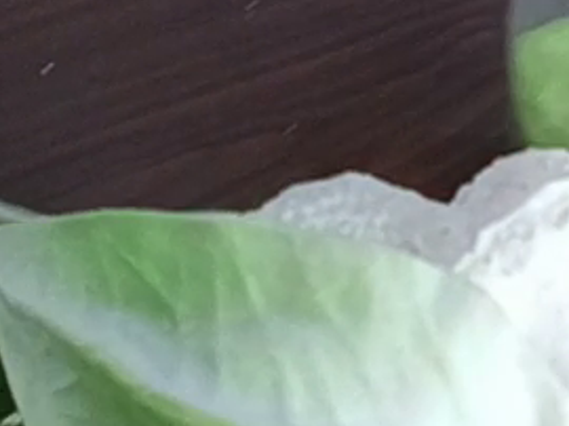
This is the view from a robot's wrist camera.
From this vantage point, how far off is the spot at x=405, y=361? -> 6.8 cm
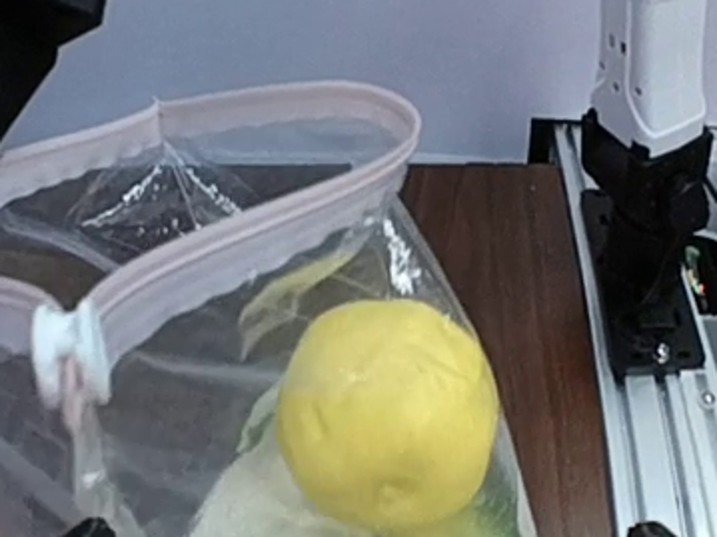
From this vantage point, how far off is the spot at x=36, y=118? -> 72.0 cm
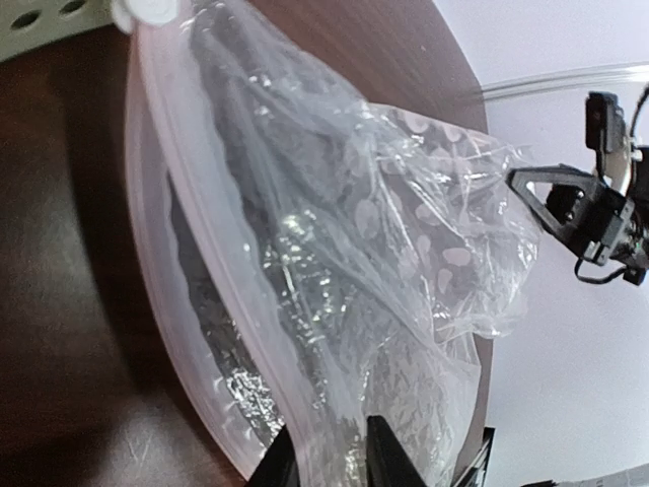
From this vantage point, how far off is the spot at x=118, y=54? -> 8.8 cm
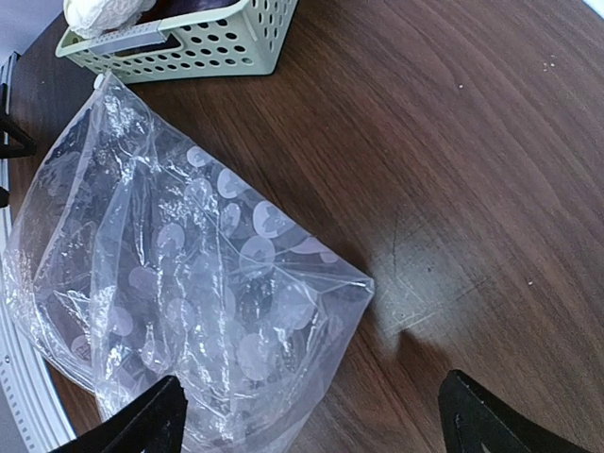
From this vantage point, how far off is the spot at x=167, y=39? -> 19.1 cm
